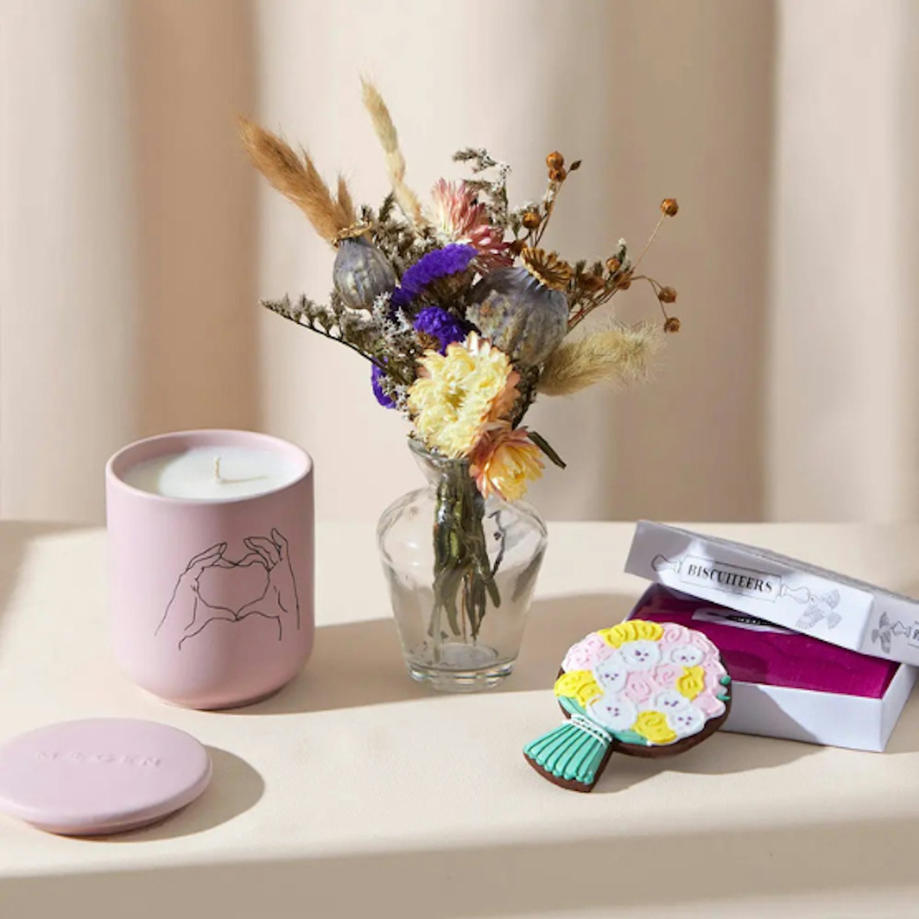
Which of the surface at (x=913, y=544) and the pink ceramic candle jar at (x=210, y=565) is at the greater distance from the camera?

the surface at (x=913, y=544)

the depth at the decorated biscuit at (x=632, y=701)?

94 centimetres

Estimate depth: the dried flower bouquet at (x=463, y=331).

93 centimetres

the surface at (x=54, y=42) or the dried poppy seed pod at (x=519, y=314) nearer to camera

the dried poppy seed pod at (x=519, y=314)

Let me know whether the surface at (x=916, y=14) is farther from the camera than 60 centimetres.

yes

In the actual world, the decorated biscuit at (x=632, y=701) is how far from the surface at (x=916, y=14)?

63 centimetres

